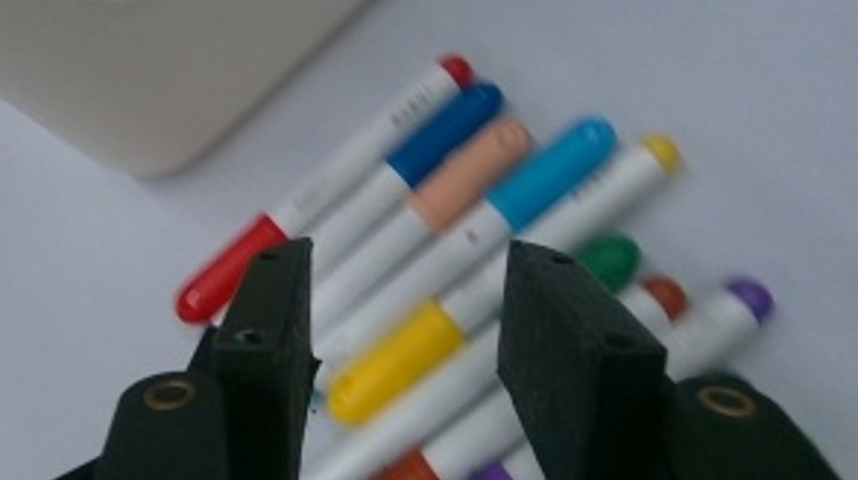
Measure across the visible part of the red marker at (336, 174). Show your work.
Real size: about 13.4 cm
Edge pixels: (180, 317), (463, 59)
Size in pixels = sqrt((463 - 180)^2 + (317 - 59)^2) = 383 px
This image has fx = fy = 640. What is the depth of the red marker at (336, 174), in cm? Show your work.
Depth = focal length * real size / size in pixels = 640 * 13.4 / 383 = 22.4 cm
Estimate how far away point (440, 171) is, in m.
0.211
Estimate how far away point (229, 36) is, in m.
0.210
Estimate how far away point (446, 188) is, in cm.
20.7
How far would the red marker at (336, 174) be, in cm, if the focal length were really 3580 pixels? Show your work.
Depth = focal length * real size / size in pixels = 3580 * 13.4 / 383 = 125.3 cm
